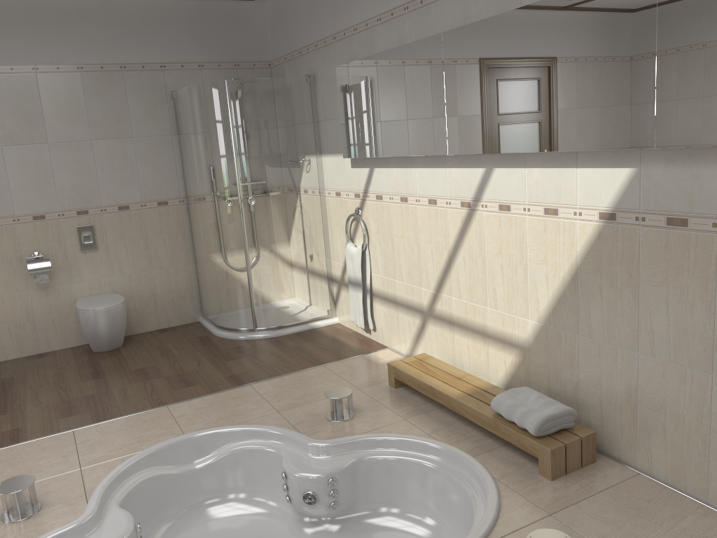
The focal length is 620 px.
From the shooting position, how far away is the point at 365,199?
423 centimetres

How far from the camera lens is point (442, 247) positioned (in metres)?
3.52

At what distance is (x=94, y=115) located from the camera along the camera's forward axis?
4.73 m

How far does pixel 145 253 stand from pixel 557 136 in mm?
3611

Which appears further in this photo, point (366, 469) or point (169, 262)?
point (169, 262)

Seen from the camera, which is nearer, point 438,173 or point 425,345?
point 438,173

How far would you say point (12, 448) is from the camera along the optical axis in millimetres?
3201

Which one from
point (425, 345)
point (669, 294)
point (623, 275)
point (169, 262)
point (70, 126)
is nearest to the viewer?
point (669, 294)

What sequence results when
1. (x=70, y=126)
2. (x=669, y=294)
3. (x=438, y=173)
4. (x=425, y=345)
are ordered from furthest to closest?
(x=70, y=126)
(x=425, y=345)
(x=438, y=173)
(x=669, y=294)

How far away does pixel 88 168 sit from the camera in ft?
15.6

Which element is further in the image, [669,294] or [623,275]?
[623,275]

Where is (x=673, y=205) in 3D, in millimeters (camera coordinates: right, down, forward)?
(1123, -226, 2215)

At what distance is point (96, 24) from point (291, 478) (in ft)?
12.2

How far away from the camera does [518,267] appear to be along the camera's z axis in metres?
2.99

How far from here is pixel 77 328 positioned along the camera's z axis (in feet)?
16.1

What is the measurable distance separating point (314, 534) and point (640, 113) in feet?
7.47

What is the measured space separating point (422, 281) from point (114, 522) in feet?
6.83

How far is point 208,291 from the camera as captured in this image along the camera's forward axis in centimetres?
499

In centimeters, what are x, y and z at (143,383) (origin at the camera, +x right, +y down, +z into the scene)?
(-138, 73, 398)

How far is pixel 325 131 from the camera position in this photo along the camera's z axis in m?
4.59

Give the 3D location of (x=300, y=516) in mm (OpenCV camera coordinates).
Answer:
(-282, 1195, 2998)

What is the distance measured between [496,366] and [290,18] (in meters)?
3.17

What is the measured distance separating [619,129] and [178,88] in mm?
3755
